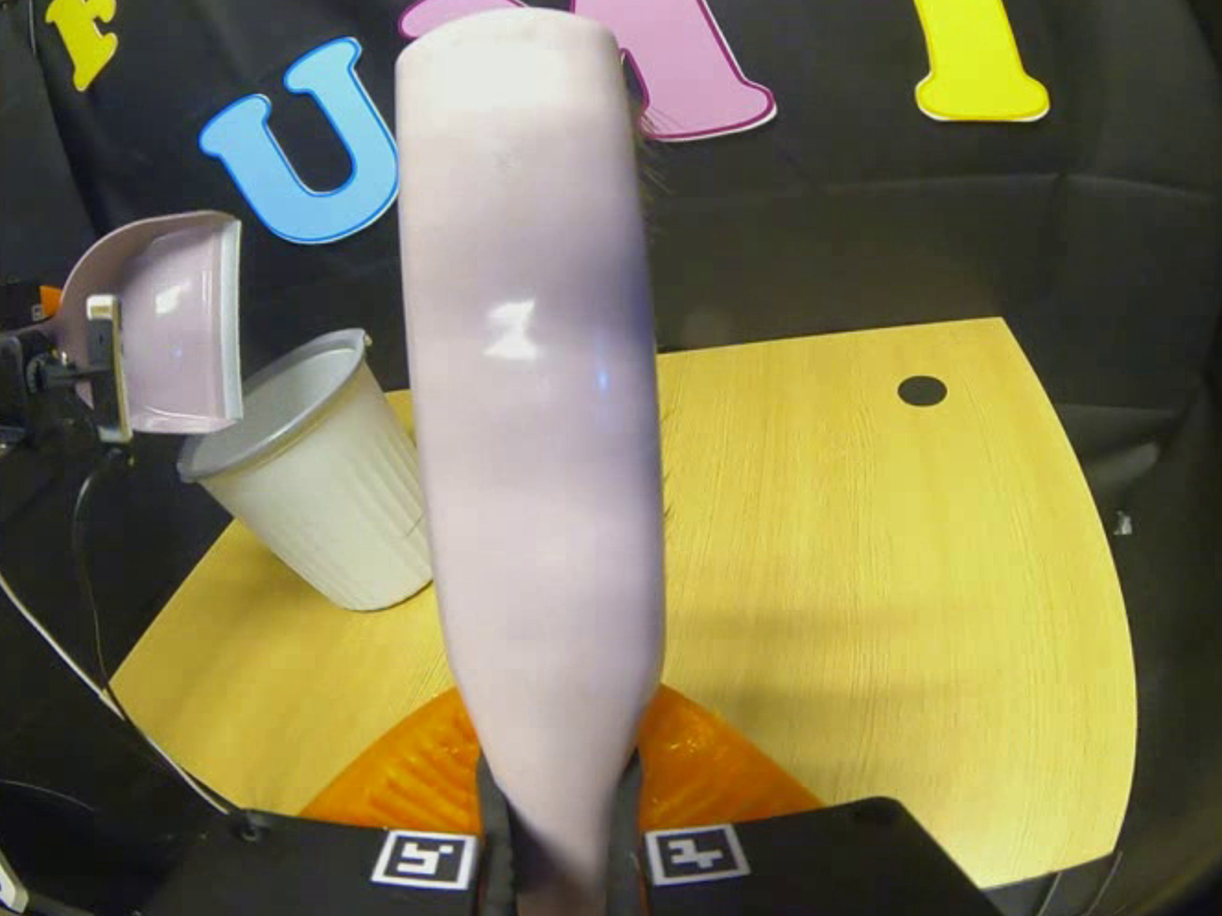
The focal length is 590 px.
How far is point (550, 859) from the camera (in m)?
0.09
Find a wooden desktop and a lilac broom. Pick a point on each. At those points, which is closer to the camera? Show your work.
Wooden desktop: at (869, 585), depth ~ 38.5 cm
Lilac broom: at (528, 419), depth ~ 8.5 cm
Comparison: 8.5 < 38.5
Answer: lilac broom
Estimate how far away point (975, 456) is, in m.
0.42
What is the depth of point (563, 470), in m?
0.09
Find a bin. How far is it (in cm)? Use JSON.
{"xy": [316, 483], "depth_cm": 48.0}
